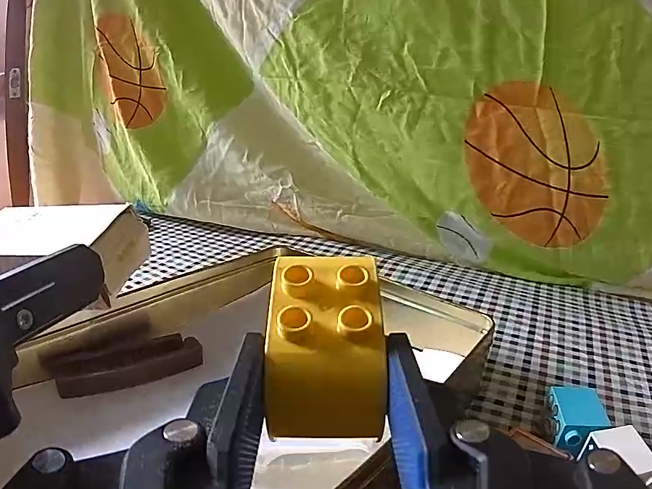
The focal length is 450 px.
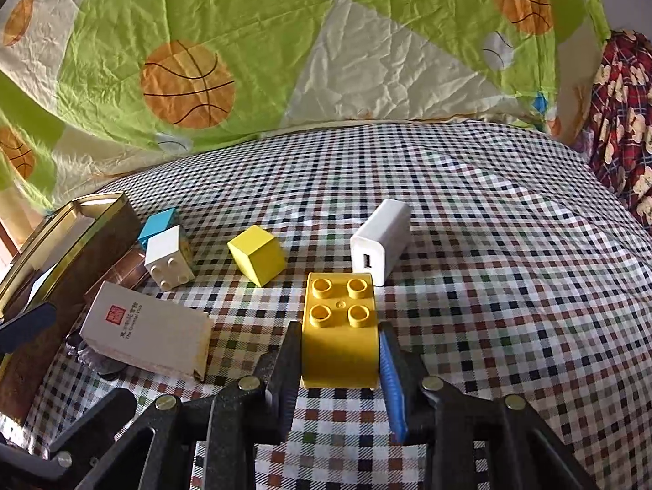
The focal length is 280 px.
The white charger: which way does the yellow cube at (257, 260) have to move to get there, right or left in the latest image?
Right

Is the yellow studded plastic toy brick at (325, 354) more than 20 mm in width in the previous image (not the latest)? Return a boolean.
True

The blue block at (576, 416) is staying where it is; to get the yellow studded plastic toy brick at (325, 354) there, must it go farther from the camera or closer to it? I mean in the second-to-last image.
Farther

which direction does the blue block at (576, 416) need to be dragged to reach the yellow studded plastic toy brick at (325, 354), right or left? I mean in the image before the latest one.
Left

